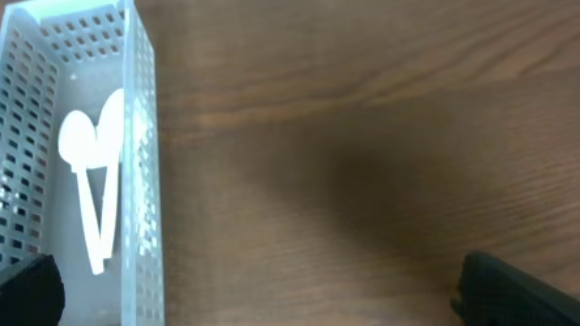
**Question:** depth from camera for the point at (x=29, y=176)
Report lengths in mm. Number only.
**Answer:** 352

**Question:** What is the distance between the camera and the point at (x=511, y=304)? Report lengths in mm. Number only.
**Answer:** 82

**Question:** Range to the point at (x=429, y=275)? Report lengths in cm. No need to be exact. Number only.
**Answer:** 33

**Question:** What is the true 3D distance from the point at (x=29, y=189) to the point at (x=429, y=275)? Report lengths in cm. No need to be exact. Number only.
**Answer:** 33

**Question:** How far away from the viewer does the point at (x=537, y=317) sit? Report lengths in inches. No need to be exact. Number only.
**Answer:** 3

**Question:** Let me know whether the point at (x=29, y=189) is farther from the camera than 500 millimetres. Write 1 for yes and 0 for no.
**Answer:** 0

